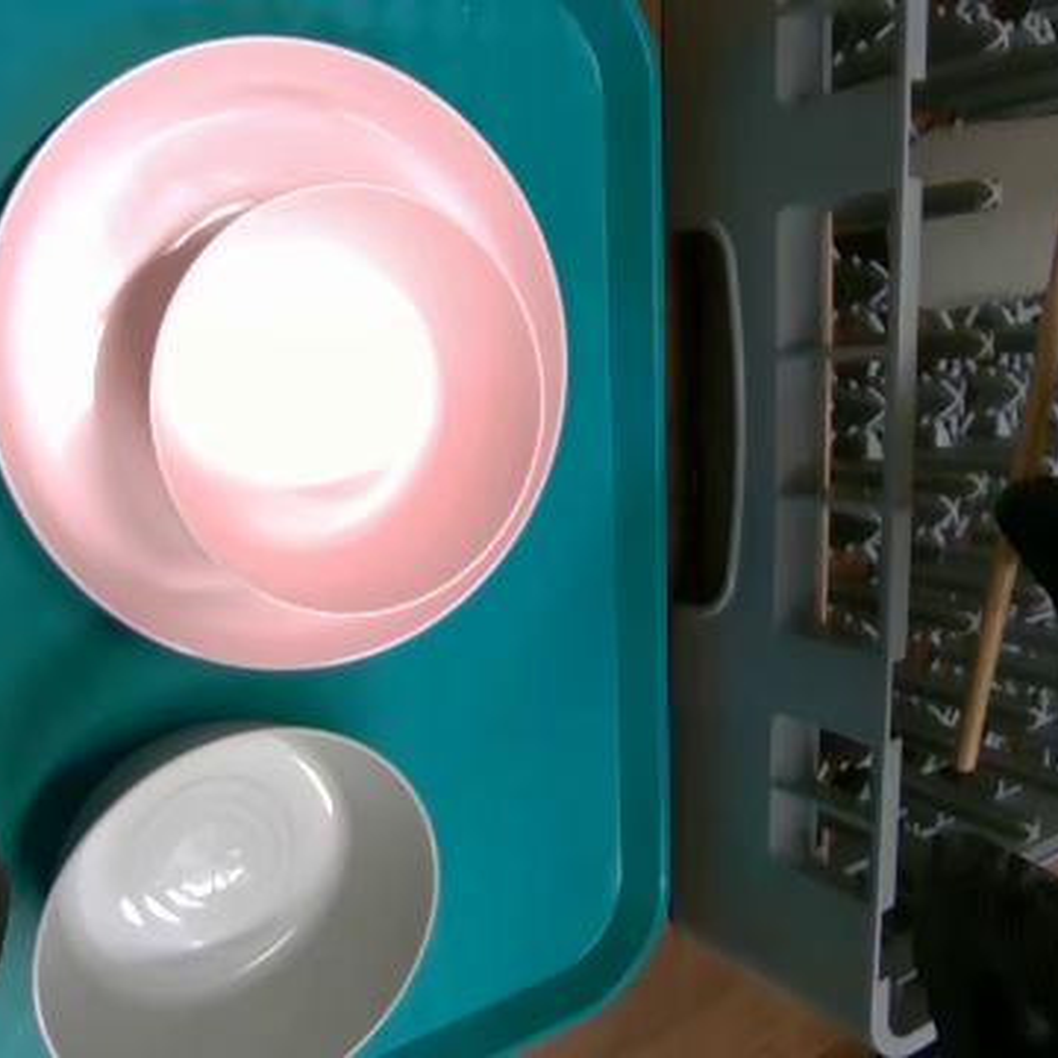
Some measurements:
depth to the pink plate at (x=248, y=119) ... 28.0 centimeters
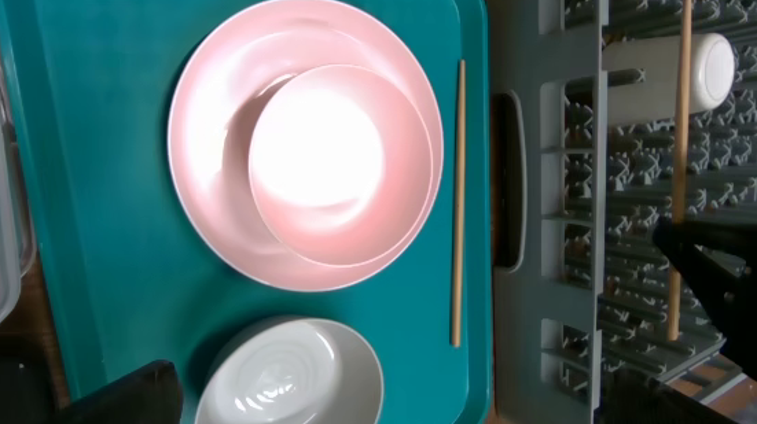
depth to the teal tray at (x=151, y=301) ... 26.6 centimeters
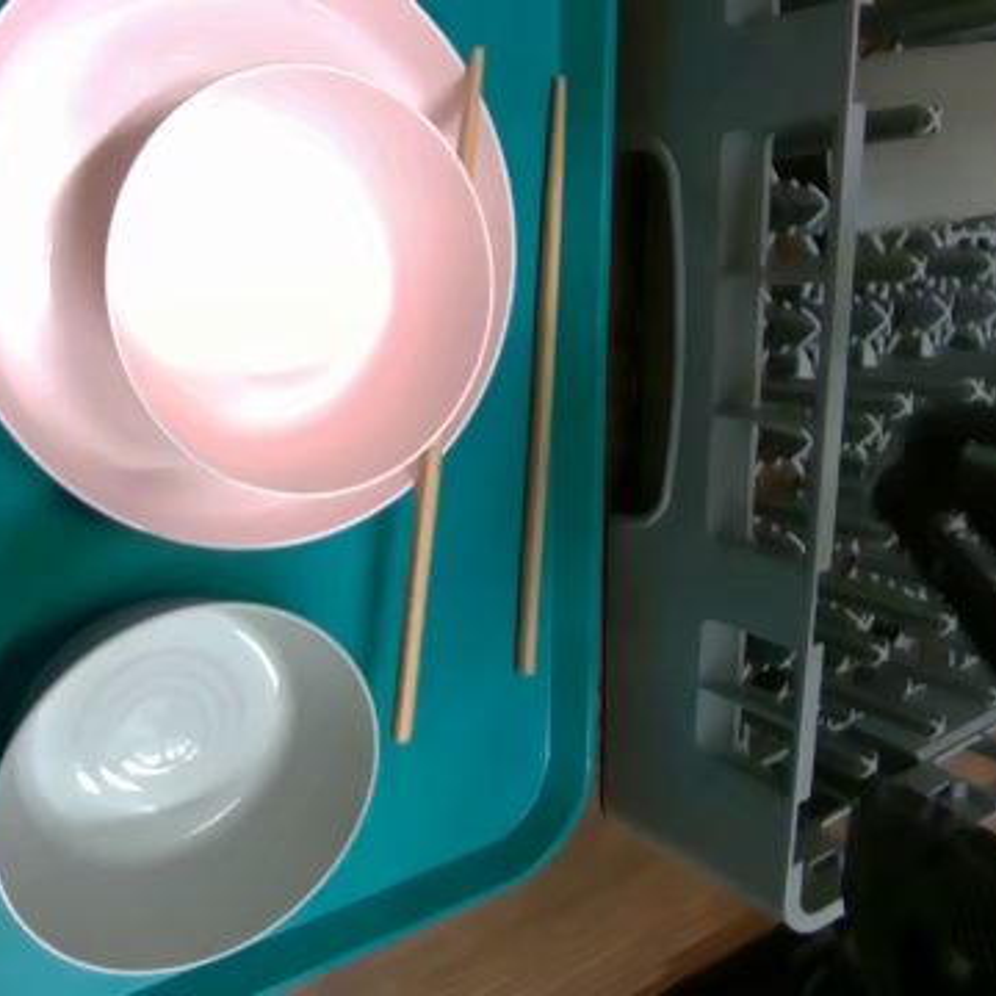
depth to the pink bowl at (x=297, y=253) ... 29.5 centimeters
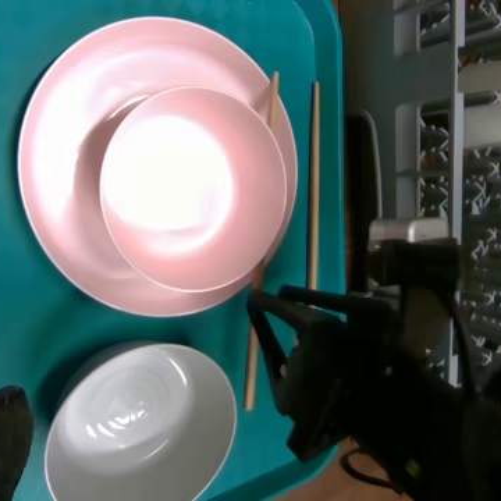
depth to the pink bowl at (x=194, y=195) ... 31.2 centimeters
